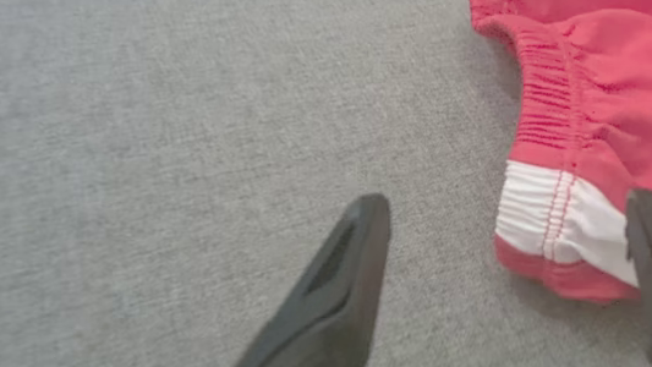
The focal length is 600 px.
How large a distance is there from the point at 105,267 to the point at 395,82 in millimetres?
106

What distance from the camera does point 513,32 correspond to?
0.592 ft

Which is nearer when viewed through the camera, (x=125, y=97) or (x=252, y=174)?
(x=252, y=174)

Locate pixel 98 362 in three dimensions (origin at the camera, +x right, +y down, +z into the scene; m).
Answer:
(-0.049, 0.040, 0.154)

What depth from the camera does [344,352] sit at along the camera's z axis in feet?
0.281

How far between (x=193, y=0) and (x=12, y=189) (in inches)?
4.13

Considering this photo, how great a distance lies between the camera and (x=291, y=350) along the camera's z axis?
7.9cm

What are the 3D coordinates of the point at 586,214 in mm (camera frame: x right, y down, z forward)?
(60, 8, 131)

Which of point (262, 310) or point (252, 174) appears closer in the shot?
point (262, 310)

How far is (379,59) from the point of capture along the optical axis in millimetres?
225

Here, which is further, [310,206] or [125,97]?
[125,97]

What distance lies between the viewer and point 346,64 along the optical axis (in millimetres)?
223

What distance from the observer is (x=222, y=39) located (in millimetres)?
236

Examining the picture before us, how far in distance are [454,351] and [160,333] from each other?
0.228 ft

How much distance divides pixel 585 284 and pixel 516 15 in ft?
0.314

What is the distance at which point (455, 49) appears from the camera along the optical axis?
0.228m

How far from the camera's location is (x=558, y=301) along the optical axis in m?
0.155

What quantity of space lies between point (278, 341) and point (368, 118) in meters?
0.131

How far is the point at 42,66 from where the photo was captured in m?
0.227

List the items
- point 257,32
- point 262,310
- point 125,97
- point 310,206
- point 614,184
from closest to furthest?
point 614,184 → point 262,310 → point 310,206 → point 125,97 → point 257,32

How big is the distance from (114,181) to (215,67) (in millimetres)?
56

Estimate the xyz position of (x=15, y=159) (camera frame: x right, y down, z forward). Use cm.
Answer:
(-8.4, -0.7, 19.6)

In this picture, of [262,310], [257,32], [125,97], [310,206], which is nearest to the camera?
[262,310]
